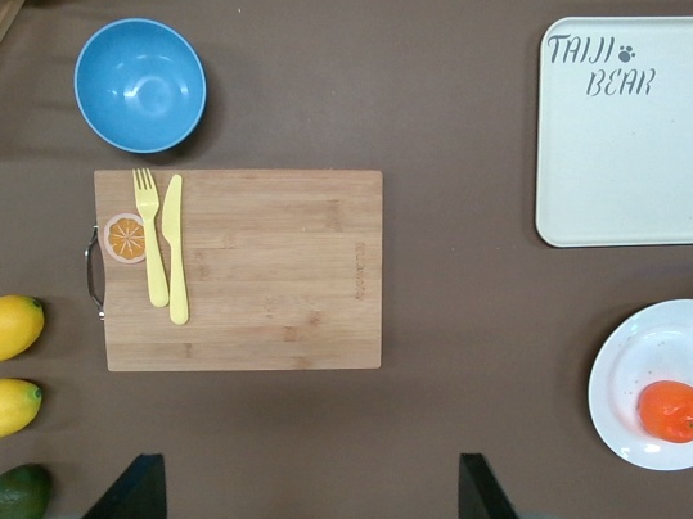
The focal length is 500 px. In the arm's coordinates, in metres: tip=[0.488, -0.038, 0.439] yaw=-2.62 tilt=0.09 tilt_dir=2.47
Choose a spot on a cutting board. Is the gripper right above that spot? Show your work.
Cutting board: pixel (282, 244)
Going straight down, the gripper lands at: (323, 267)
Gap right in the picture: about -0.047 m
Gap up in the picture: about 0.028 m
Picture right, in the arm's axes = (cos(yaw), sin(yaw)) = (cos(-2.62), sin(-2.62)) = (-0.867, -0.498)
Picture up, in the arm's axes = (-sin(yaw), cos(yaw)) = (0.498, -0.867)
Move = gap right * picture right + gap up * picture up = -0.047 * (-0.867, -0.498) + 0.028 * (0.498, -0.867) = (0.055, -0.001) m
Target = tip + move = (0.488, -0.038) + (0.055, -0.001) = (0.543, -0.039) m
Length of the move = sqrt(0.055^2 + (-0.001)^2) = 0.055 m
Lined up (within 0.02 m)? 0.055 >= 0.02, so no
